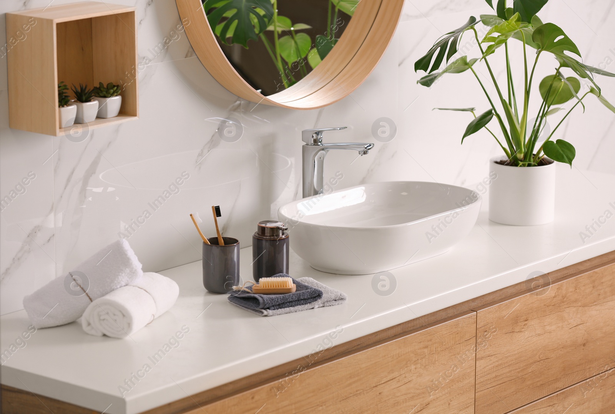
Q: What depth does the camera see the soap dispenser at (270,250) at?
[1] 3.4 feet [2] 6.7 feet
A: 2
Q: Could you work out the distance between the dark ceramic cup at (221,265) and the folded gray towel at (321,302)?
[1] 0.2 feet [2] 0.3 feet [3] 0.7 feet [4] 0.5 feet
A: 3
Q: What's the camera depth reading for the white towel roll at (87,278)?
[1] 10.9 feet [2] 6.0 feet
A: 2
